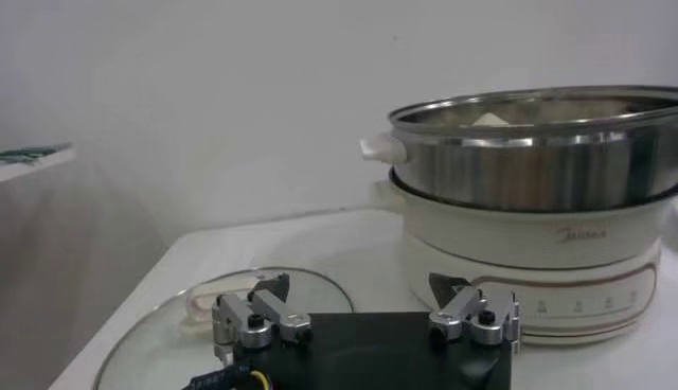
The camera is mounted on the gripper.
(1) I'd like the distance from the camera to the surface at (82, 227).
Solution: Depth: 72.4 centimeters.
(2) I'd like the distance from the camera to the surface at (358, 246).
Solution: Depth: 58.7 centimeters.
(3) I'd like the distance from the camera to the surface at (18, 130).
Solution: Depth: 65.4 centimeters.
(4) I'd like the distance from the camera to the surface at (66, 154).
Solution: Depth: 52.6 centimeters.
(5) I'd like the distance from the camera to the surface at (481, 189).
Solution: Depth: 30.2 centimeters.
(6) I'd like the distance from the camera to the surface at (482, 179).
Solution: Depth: 29.9 centimeters.
